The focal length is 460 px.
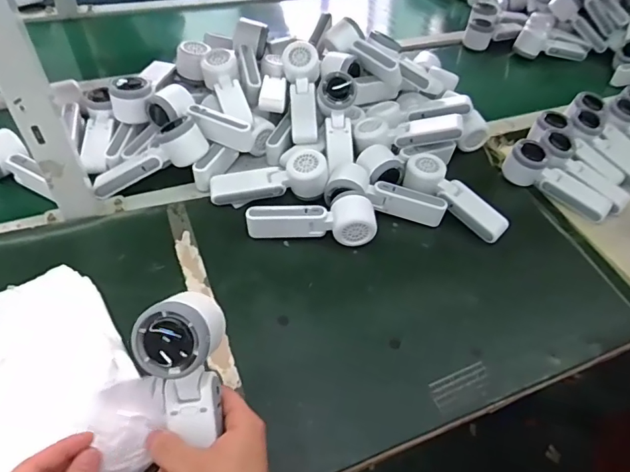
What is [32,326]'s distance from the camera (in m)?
0.479

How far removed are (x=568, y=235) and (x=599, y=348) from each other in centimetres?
17.8

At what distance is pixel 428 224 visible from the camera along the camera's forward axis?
2.138 feet

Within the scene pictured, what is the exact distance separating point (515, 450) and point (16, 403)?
41.64 inches

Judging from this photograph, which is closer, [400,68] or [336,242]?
[336,242]

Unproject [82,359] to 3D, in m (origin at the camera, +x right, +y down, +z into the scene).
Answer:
(-0.224, 0.120, 0.454)

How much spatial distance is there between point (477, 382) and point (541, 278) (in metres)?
0.179

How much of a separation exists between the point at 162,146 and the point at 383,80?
14.33 inches

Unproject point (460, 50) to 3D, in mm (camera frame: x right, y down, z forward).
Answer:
(341, -436, 1072)

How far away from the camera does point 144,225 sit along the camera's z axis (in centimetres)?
62.2

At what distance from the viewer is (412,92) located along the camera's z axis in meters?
0.806

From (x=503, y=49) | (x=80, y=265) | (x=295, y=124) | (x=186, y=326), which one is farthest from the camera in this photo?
(x=503, y=49)

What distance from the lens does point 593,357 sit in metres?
0.527

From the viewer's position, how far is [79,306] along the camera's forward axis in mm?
501

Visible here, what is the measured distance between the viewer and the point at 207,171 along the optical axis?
660 millimetres

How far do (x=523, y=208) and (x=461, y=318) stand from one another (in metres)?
0.255

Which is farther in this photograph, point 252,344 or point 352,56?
point 352,56

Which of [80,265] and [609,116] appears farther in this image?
[609,116]

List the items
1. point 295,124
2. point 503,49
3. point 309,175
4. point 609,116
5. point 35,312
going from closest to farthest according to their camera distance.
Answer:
point 35,312 → point 309,175 → point 295,124 → point 609,116 → point 503,49

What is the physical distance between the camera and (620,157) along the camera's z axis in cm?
74.6

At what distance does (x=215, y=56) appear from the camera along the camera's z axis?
0.748m

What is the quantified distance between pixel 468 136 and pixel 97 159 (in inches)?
22.16

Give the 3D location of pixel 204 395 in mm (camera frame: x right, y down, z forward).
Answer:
(-87, 126, 368)
